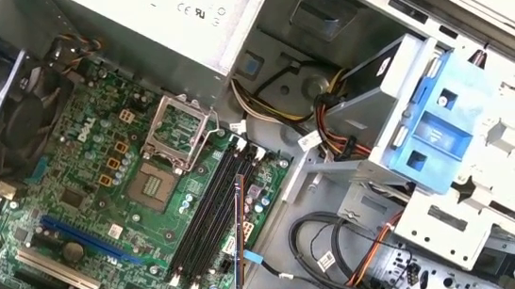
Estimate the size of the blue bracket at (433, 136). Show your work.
True size ≈ 8.1 cm
Edge pixels: (413, 181), (468, 62)
Apparent size = √((468 − 413)² + (181 − 62)²) = 131 px
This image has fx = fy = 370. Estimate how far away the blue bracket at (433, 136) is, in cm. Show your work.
Distance from the camera = focal length × true size ÷ apparent size = 370 × 8.1 ÷ 131 = 22.9 cm
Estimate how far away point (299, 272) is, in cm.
40.2
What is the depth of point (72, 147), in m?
0.373
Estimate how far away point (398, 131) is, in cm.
23.9
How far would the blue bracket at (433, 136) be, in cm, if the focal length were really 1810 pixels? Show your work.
Distance from the camera = focal length × true size ÷ apparent size = 1810 × 8.1 ÷ 131 = 111.9 cm
